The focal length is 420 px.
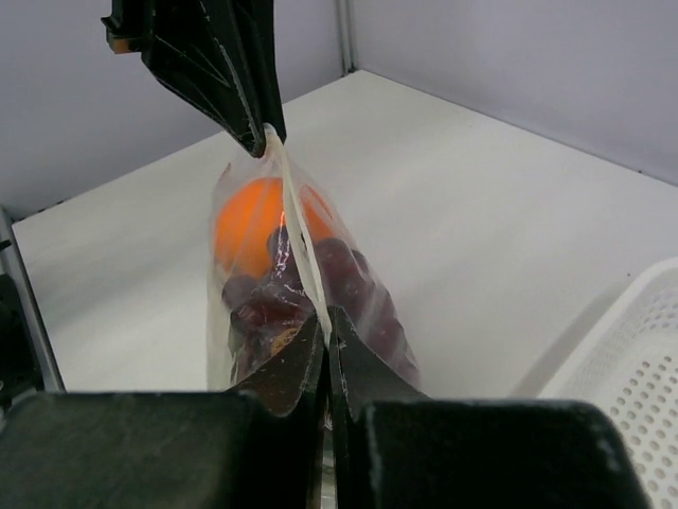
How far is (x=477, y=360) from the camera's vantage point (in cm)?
38.3

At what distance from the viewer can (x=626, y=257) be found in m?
0.451

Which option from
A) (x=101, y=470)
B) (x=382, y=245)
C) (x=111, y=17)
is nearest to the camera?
(x=101, y=470)

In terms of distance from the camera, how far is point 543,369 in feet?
1.213

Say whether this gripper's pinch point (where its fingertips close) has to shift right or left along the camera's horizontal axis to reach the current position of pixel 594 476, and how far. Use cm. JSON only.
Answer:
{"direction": "right", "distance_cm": 2.3}

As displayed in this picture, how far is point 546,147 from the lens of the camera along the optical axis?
0.614m

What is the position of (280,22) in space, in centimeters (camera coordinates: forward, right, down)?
(80.7, -11.5, -46.0)

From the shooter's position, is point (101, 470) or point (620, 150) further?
point (620, 150)

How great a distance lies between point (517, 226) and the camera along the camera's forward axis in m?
0.502

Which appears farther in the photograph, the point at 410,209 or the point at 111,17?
the point at 410,209

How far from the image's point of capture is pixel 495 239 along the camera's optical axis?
0.491 meters

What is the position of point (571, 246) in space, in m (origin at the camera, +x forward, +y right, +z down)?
(0.470, 0.266, -0.013)

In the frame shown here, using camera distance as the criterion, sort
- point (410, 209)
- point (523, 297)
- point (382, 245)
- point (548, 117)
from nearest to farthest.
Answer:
1. point (523, 297)
2. point (382, 245)
3. point (410, 209)
4. point (548, 117)

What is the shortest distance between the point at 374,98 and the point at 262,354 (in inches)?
28.26

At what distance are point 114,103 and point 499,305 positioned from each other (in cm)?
68.3

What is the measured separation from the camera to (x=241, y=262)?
8.39 inches

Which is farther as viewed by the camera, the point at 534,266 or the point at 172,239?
the point at 172,239

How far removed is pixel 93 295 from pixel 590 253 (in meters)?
0.582

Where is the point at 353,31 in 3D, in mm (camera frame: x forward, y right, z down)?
(885, 31, -486)

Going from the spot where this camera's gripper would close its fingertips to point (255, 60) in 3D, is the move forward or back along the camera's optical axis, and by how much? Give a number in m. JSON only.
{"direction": "forward", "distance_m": 0.069}

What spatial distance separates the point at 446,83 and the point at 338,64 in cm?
29.2

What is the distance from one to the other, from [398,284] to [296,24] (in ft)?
2.098

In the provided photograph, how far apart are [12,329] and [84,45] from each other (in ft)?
1.450

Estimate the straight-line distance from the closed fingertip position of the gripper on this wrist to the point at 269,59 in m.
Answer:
0.148

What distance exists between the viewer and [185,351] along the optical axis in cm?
42.6

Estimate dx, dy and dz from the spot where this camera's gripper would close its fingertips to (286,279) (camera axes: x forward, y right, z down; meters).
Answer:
(0.033, -0.019, -0.011)

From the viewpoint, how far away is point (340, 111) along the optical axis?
0.764m
